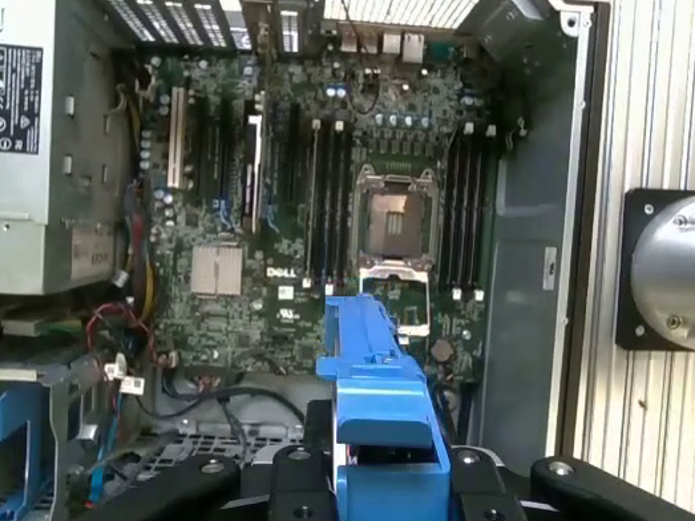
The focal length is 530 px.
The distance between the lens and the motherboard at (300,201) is 48cm.
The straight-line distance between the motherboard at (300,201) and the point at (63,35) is 23cm.
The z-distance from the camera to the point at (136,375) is 44cm.
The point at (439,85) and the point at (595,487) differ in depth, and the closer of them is the point at (595,487).
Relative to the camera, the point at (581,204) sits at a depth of 36cm.
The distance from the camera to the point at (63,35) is 32cm.
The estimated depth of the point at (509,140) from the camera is 47cm.
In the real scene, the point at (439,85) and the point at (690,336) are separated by 34cm, point to point.
